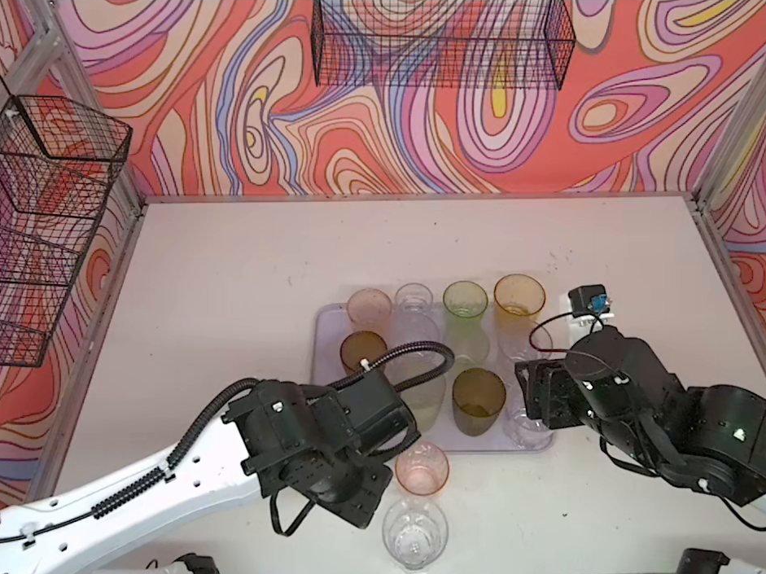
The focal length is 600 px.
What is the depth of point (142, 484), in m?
0.44
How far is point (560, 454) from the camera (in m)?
0.90
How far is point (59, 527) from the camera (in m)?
0.42
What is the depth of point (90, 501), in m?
0.43
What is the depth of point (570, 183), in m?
1.25
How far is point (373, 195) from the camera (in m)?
1.26
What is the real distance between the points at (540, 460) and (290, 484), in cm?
51.7
